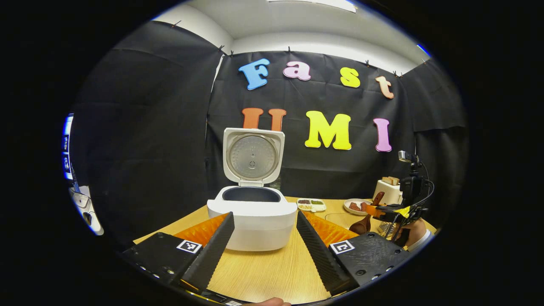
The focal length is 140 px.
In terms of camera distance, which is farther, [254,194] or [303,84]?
[303,84]

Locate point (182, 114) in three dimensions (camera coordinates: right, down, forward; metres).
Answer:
(-0.564, -0.294, 0.687)

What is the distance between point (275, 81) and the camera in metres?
0.894

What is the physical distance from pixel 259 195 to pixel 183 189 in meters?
0.573

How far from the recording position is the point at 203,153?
86.8cm

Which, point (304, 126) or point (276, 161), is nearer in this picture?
point (276, 161)

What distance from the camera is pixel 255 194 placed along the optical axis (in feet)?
1.602

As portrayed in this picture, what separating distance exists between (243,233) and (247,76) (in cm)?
114.1

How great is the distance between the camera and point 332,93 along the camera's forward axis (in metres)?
0.845

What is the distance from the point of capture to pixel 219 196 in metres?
0.366

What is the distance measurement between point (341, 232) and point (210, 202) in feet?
0.872

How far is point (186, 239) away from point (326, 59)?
1.385m

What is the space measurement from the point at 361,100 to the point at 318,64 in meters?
0.490

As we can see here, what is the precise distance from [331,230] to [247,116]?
3.071ft

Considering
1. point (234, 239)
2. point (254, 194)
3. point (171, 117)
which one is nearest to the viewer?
point (234, 239)

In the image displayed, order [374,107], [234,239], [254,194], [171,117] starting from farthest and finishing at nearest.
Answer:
[374,107]
[171,117]
[254,194]
[234,239]

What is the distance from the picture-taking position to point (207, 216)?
0.435m

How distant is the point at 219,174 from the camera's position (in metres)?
0.905

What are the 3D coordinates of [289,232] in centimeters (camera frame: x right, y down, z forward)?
(4.2, 21.3, 27.8)

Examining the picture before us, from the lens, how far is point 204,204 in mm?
858

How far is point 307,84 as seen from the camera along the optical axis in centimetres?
86.6

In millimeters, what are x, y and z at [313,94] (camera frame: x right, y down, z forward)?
(301, -498, 863)

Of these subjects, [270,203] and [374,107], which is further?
[374,107]
